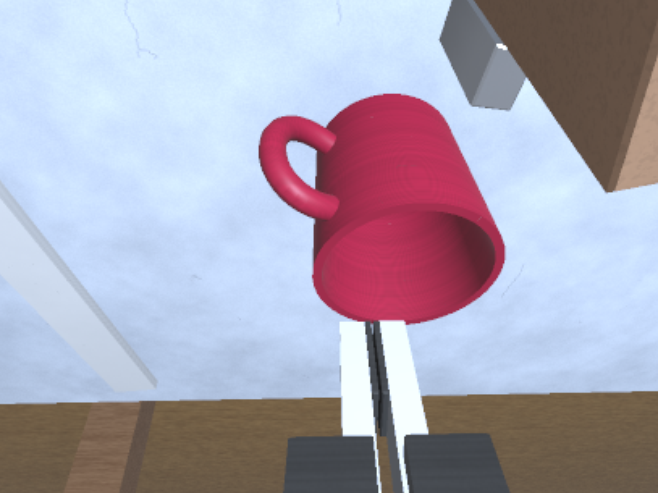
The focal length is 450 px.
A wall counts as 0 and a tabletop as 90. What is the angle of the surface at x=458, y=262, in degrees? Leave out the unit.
2
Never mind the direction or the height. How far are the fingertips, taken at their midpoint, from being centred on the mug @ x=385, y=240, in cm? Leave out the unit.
2.3
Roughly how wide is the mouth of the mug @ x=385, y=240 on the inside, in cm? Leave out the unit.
6.5
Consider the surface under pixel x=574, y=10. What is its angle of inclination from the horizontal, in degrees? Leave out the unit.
90
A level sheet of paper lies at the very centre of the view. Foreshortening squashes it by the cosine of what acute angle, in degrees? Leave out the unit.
48
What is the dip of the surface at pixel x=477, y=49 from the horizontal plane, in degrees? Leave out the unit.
90
